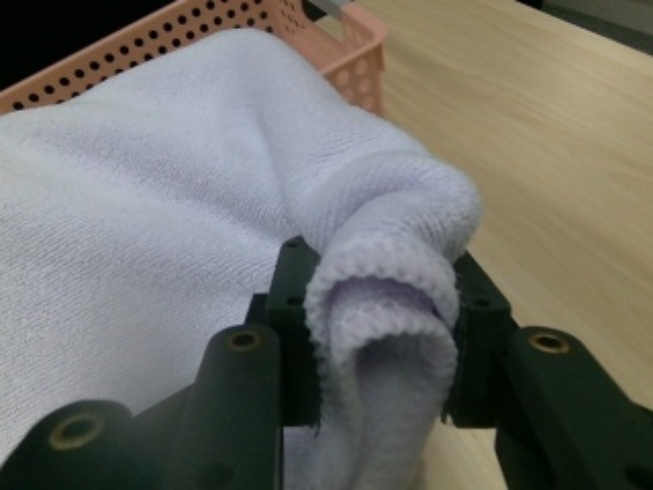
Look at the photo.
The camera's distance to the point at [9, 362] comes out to 11.2 cm.
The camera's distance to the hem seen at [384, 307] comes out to 7.3 cm.
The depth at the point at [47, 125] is 14.5 cm.
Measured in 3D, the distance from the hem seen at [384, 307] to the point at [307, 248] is 4.1 cm.
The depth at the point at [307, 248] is 11.0 cm.
